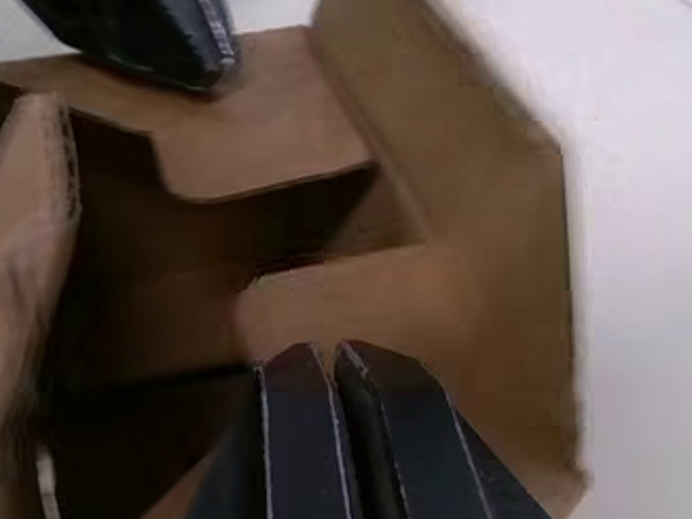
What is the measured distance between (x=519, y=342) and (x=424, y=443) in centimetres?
3.4

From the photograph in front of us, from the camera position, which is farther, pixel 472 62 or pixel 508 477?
pixel 472 62

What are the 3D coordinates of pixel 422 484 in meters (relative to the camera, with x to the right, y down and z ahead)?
(0.006, 0.018, 0.067)

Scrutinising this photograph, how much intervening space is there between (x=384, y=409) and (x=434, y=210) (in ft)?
0.158

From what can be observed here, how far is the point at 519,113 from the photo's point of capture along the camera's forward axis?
9.9 centimetres

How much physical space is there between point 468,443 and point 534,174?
0.118 feet

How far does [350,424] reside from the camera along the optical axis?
0.256 ft

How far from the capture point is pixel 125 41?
142 millimetres

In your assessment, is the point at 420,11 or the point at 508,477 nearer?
the point at 508,477

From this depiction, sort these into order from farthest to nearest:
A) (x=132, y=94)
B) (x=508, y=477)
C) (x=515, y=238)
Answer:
(x=132, y=94), (x=515, y=238), (x=508, y=477)

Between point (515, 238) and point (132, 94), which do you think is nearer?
point (515, 238)

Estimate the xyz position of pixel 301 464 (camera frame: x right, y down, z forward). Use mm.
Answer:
(-4, 17, 67)

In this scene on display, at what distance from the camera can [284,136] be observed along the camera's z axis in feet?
0.434

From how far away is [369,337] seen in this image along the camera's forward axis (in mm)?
107

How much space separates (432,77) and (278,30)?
0.170 feet

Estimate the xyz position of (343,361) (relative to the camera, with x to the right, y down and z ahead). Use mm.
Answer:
(0, 11, 89)

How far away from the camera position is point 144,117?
14.2 cm

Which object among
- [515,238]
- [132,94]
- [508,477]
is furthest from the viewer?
[132,94]

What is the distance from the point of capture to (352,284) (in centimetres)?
11.3

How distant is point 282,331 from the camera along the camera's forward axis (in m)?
0.108

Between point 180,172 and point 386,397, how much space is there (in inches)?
2.65

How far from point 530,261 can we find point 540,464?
2.5 centimetres

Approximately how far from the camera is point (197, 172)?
131 millimetres
